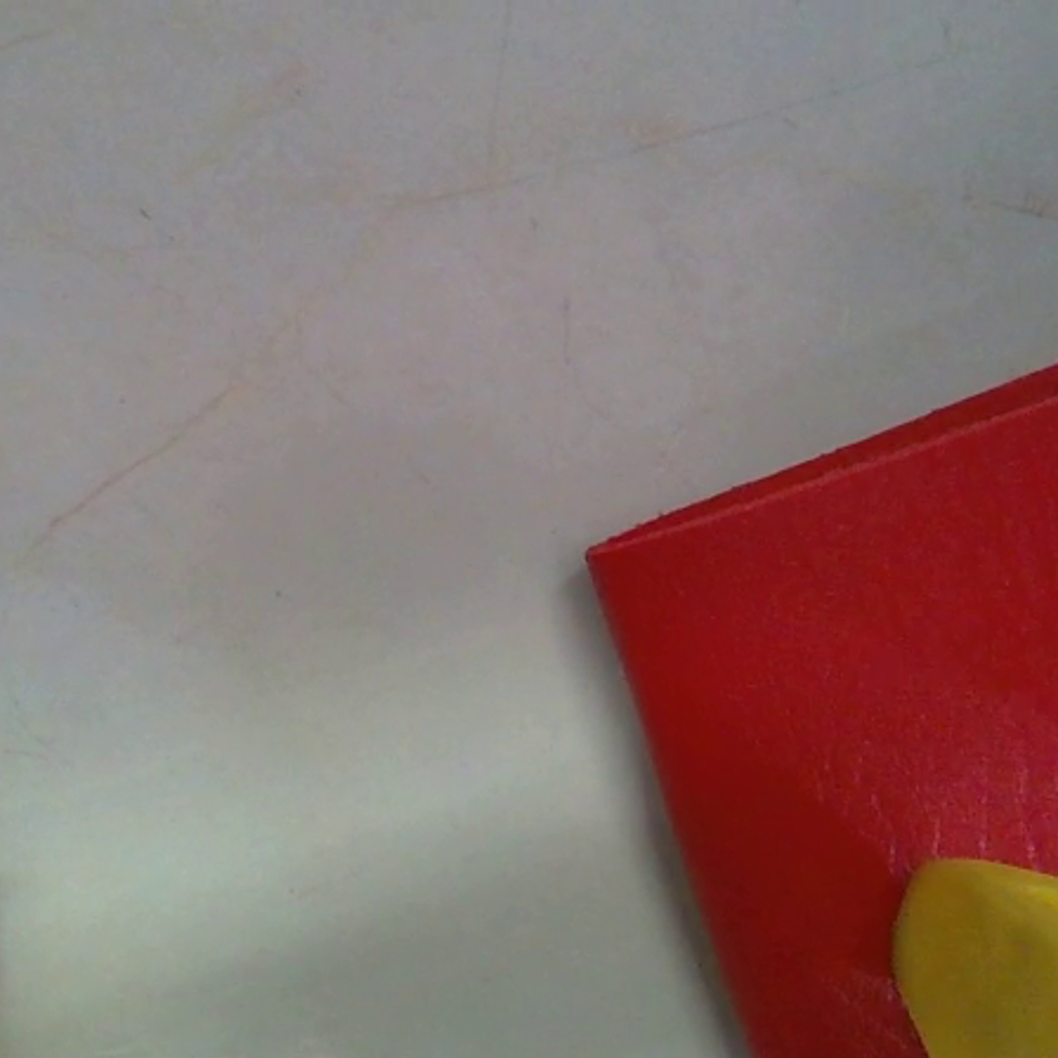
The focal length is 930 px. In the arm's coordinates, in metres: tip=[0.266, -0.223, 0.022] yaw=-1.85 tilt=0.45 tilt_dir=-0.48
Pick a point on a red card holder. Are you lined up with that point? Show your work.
Red card holder: at (889, 686)
Going straight down, the gripper lands at: (427, 882)
Error right in the image: about 0.048 m
Error up in the image: about 0.021 m
Image right, in the arm's axes = (cos(yaw), sin(yaw)) = (cos(-1.85), sin(-1.85)) = (-0.276, -0.961)
Image up, in the arm's axes = (-sin(yaw), cos(yaw)) = (0.961, -0.276)
Move = error right * image right + error up * image up = 0.048 * (-0.276, -0.961) + 0.021 * (0.961, -0.276) = (0.007, -0.052) m
New position = tip + move = (0.266, -0.223) + (0.007, -0.052) = (0.273, -0.275) m
Distance to move = sqrt(0.007^2 + (-0.052)^2) = 0.052 m
Lined up (within 0.02 m)? 0.052 >= 0.02, so no
